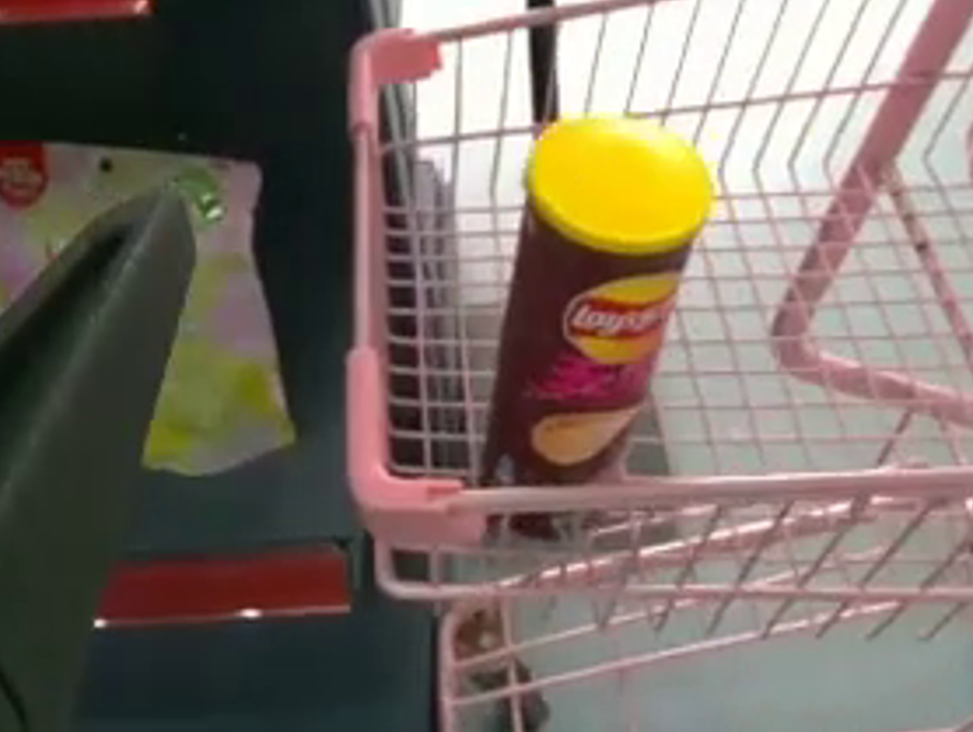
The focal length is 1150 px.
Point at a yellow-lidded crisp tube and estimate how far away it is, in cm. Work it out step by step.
Pixel: (617, 173)
Edge pixels: (508, 292), (666, 319)
Apparent size = √((666 − 508)² + (319 − 292)²) = 160 px
Actual size ≈ 6.2 cm
Depth = focal length × actual size ÷ apparent size = 1150 × 6.2 ÷ 160 = 44.6 cm
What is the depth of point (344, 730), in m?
0.987
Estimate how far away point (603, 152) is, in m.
0.426
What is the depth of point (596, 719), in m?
1.084
